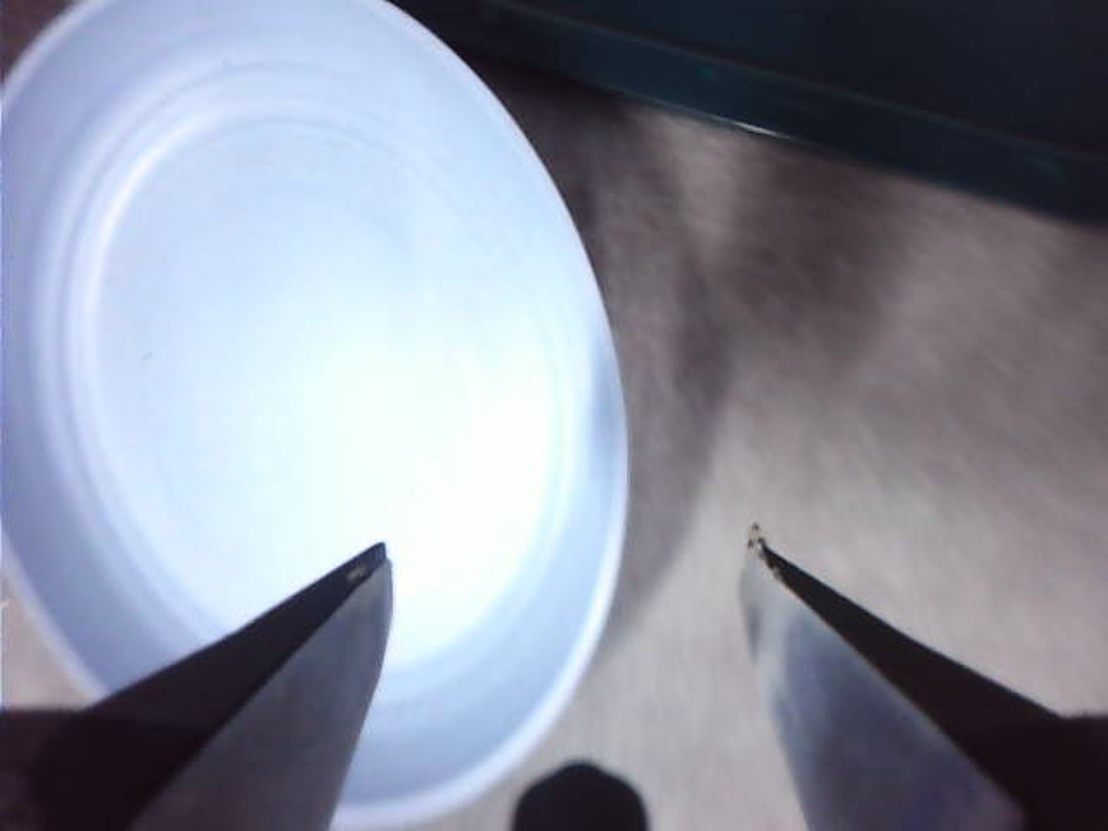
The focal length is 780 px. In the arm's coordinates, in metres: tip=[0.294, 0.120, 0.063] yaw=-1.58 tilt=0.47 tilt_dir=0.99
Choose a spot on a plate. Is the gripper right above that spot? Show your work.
Plate: at (305, 328)
Spot straight below the gripper: (666, 519)
Error right in the image ≈ -0.095 m
Error up in the image ≈ 0.040 m
Image right, in the arm's axes = (cos(yaw), sin(yaw)) = (cos(-1.58), sin(-1.58)) = (-0.009, -1.000)
Image up, in the arm's axes = (-sin(yaw), cos(yaw)) = (1.000, -0.009)
Move = error right × image right + error up × image up = -0.095 × (-0.009, -1.000) + 0.040 × (1.000, -0.009) = (0.041, 0.095) m
Target = tip + move = (0.294, 0.120) + (0.041, 0.095) = (0.335, 0.215) m
Distance to move = √(0.041² + 0.095²) = 0.103 m
Lined up (within 0.02 m)? 0.103 ≥ 0.02, so no
